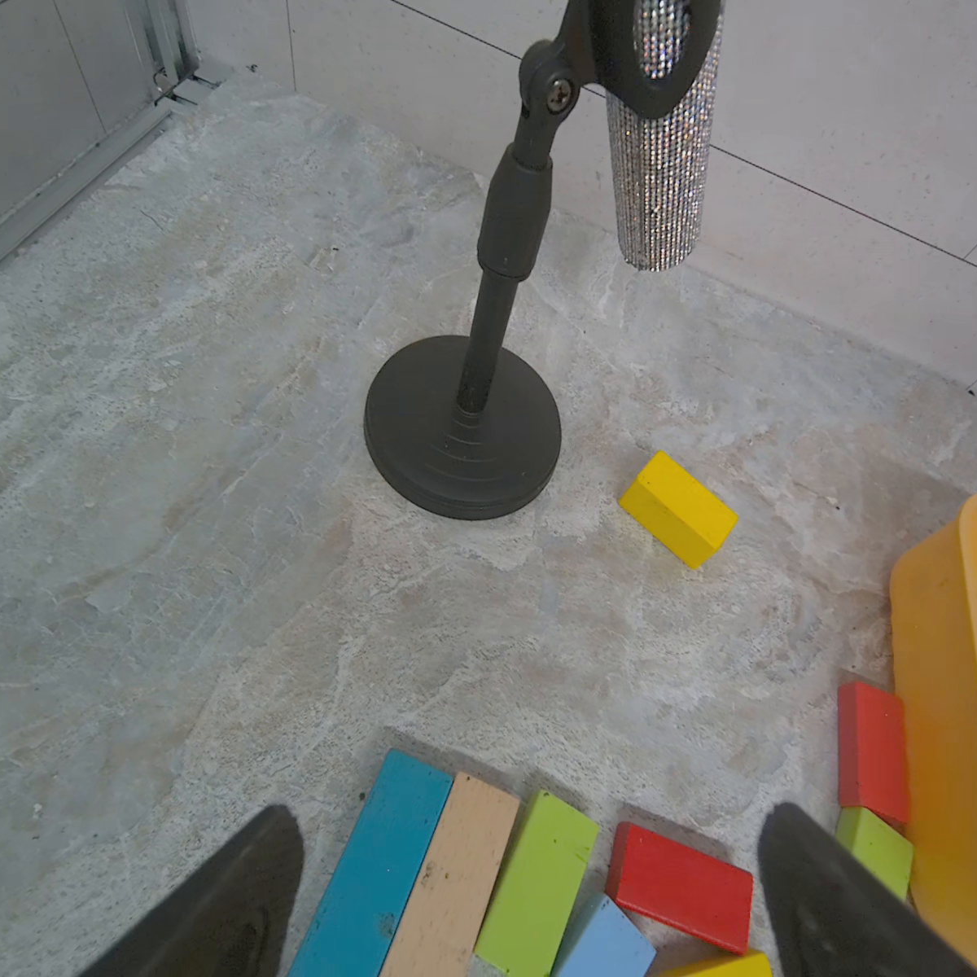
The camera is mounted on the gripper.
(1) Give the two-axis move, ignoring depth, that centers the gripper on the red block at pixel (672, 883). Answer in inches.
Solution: Approximately 2.2 inches to the right and 5.5 inches down.
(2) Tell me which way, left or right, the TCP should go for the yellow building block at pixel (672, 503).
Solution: Right.
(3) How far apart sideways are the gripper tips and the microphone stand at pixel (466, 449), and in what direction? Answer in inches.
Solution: Looks like 1.4 inches to the left.
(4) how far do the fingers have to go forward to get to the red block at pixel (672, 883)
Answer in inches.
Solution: The red block at pixel (672, 883) is 2.9 inches ahead.
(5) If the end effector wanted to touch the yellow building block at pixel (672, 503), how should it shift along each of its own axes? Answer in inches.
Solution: Using the gripper's own axes, the move from the fingertips to the yellow building block at pixel (672, 503) is 2.9 inches to the right, 1.6 inches down and 7.9 inches forward.
